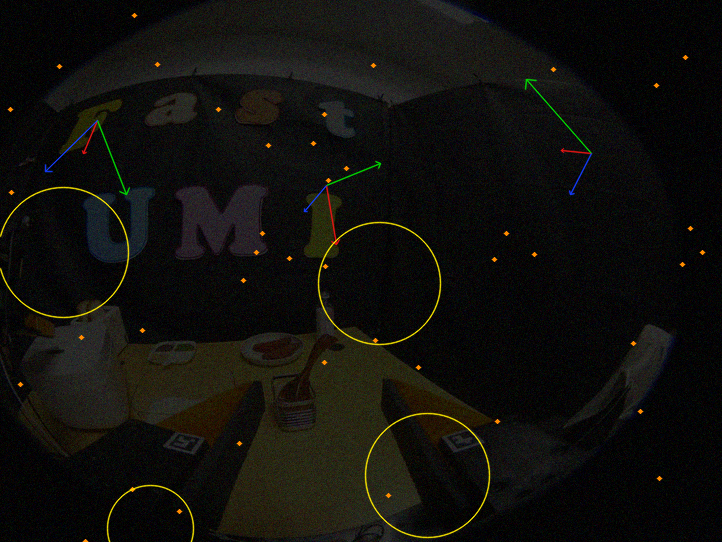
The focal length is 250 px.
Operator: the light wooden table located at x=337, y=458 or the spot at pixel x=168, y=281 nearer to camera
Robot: The light wooden table located at x=337, y=458
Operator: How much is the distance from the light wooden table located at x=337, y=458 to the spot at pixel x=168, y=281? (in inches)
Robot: 33.1 inches
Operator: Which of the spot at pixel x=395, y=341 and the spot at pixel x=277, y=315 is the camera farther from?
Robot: The spot at pixel x=395, y=341
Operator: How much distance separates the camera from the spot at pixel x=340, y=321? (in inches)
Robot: 43.5 inches
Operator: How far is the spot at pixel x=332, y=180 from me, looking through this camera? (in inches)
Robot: 41.6 inches
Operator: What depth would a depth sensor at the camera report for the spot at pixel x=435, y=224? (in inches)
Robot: 41.3 inches
